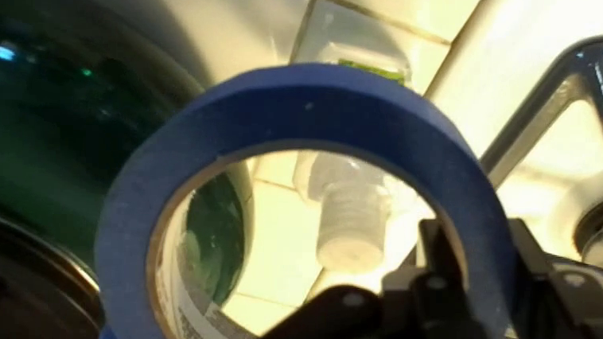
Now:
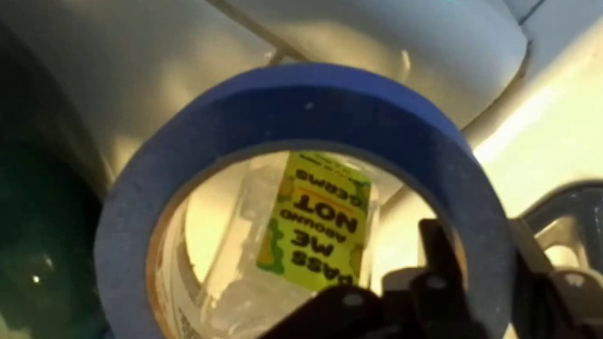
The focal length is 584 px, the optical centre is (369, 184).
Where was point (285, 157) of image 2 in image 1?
hidden
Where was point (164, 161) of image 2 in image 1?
moved
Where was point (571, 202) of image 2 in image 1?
[577, 61]
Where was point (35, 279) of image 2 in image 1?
hidden
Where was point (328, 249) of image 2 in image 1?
hidden
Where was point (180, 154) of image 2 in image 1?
moved
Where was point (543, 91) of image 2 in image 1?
out of view
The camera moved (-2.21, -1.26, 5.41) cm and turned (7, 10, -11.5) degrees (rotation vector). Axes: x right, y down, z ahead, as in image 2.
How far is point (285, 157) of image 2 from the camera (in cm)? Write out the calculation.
Match in image 1: hidden, so can't triangulate
Depth ≈ 17.8 cm
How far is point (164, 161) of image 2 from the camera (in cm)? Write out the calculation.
Match in image 1: it moved, so can't triangulate
Depth ≈ 12.9 cm
